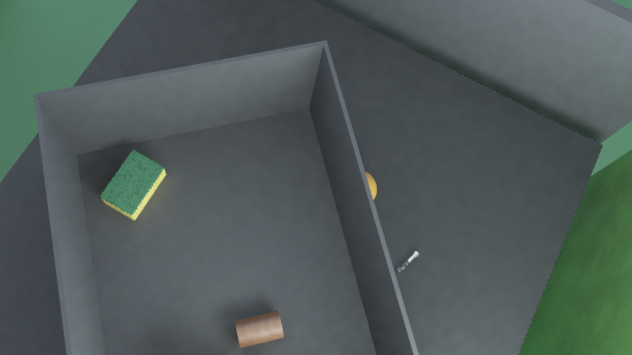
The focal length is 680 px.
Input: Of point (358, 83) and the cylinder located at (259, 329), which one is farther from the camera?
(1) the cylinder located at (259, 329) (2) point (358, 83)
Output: 2
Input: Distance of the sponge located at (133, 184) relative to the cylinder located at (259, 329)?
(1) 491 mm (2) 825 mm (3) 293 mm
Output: 3
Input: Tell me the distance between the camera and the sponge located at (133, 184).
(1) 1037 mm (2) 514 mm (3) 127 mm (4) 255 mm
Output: 1
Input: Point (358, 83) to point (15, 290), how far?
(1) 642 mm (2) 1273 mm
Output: 1
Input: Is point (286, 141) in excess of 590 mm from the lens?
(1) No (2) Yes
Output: 2
